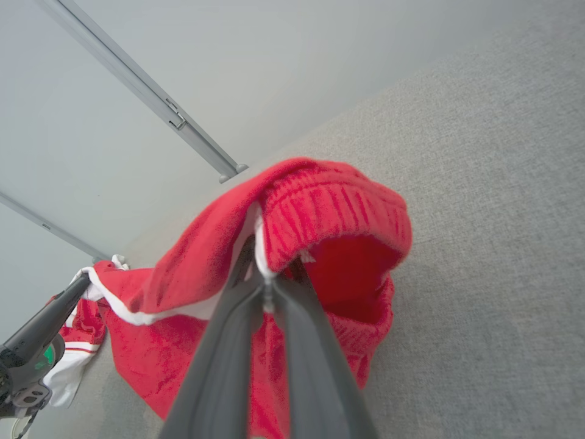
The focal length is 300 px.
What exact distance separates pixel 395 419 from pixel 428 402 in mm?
16

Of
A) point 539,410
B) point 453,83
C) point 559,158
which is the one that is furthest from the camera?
point 453,83

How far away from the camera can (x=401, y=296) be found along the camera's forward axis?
0.164 meters

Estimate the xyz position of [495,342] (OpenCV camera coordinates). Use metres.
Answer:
(0.085, 0.052, 0.134)

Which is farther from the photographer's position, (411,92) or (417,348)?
(411,92)

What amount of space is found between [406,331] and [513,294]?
0.048 meters

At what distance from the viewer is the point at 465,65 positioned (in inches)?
9.29

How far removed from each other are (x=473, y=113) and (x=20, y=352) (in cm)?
37.3

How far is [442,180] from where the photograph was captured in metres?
0.188

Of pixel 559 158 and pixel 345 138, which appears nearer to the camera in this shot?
pixel 559 158

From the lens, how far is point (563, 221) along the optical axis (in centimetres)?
14.5

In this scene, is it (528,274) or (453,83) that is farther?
(453,83)

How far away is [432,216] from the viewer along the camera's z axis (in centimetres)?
17.8

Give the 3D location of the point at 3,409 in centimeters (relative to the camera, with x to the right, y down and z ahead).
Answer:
(-23.0, 15.3, 20.8)

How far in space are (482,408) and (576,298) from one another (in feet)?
0.189

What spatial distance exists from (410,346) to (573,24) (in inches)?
9.27

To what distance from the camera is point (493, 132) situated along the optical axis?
18.9 cm

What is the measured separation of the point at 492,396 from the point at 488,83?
19.2 centimetres

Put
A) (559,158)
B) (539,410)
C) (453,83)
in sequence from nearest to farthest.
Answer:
1. (539,410)
2. (559,158)
3. (453,83)

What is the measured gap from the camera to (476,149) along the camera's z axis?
188mm

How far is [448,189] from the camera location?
18.2cm

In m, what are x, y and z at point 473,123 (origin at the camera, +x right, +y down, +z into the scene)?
(0.114, -0.061, 0.201)

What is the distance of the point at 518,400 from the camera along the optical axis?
122 mm
